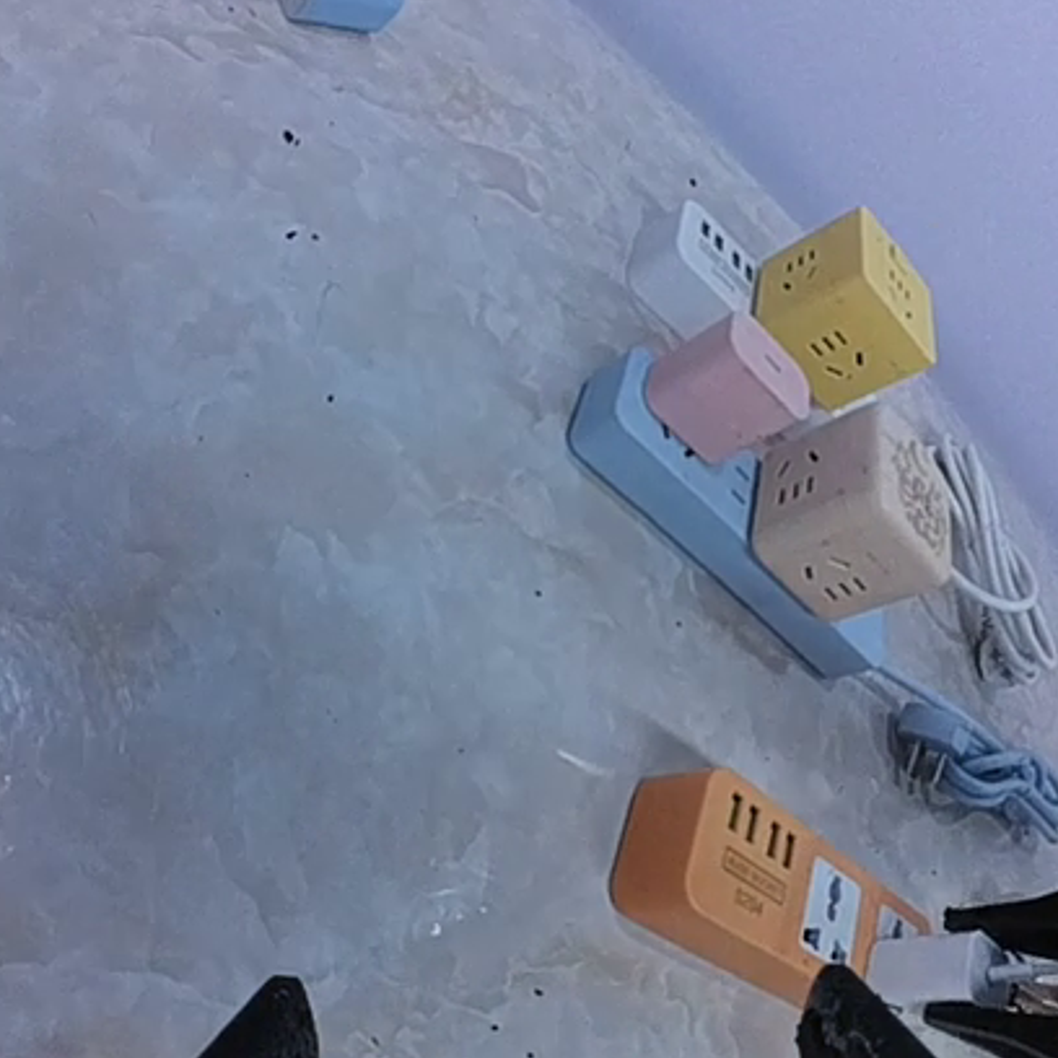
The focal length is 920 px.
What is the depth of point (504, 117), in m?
0.37
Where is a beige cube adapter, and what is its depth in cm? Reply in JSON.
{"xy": [851, 532], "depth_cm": 30.5}
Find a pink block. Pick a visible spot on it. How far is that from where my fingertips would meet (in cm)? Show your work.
Where the fingertips would meet: pixel (558, 1014), depth ~ 9.4 cm
Pink block: pixel (727, 390), depth ~ 30.2 cm
Forward = object depth - fingertip depth = 30.2 - 9.4 = 20.8 cm
Right of the fingertips ~ 5.9 cm
Down from the fingertips ~ -10.8 cm
Straight-line distance = sqrt(forward**2 + right**2 + down**2) = sqrt(20.8**2 + 5.9**2 + (-10.8)**2) = 24.2 cm
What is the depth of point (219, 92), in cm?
26.5
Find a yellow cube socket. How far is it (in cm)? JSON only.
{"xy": [841, 299], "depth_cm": 35.4}
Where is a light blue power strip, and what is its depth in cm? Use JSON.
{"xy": [696, 501], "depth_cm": 32.5}
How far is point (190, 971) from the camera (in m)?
0.18
